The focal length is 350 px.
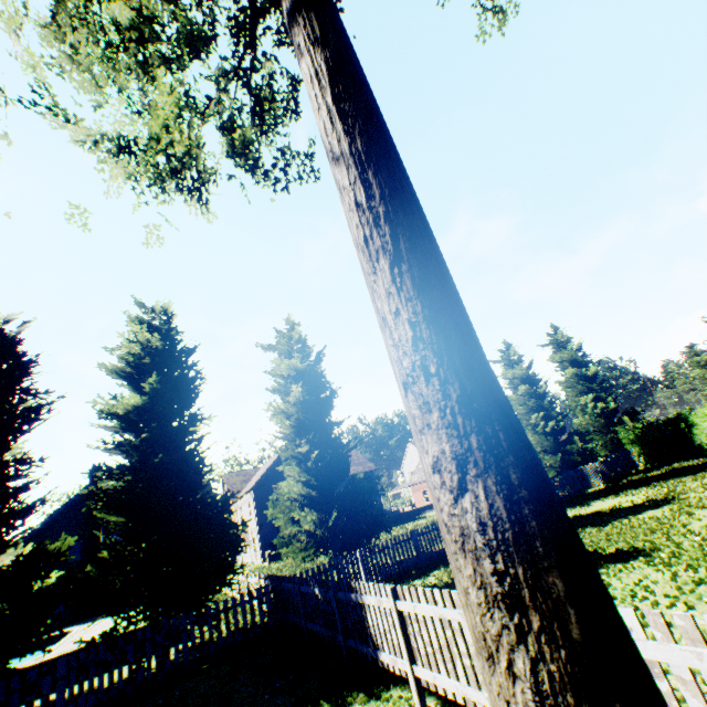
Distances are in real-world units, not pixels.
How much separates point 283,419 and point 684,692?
14144 millimetres

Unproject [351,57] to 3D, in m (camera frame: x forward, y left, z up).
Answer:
(2.92, 0.01, 2.44)

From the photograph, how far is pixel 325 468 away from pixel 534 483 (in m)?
14.3

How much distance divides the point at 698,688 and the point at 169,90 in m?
10.1

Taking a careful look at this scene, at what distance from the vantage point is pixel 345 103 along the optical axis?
2.66 meters

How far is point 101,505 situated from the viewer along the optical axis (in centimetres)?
1062

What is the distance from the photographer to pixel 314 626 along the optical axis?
8.46 metres

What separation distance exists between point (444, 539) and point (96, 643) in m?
12.5

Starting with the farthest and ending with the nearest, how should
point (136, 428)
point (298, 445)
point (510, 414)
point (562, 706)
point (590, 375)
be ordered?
point (590, 375)
point (298, 445)
point (136, 428)
point (510, 414)
point (562, 706)

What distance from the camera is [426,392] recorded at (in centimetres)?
196

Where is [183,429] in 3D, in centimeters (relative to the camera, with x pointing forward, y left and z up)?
(1236, 593, -265)

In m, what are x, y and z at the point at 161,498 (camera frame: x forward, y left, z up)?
(11.24, 6.10, -4.62)

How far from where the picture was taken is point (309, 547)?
13.9m

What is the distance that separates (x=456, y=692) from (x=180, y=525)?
937 centimetres

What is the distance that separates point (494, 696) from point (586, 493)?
22.8 metres

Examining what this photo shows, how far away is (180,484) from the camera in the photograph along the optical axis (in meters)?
11.9

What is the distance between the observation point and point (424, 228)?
93.2 inches

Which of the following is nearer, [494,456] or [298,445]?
[494,456]

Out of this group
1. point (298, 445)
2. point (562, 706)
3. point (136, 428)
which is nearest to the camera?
point (562, 706)

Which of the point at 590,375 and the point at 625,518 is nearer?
the point at 625,518

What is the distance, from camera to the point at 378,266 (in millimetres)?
2270

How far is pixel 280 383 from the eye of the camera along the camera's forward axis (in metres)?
17.5

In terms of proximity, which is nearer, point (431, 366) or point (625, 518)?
point (431, 366)
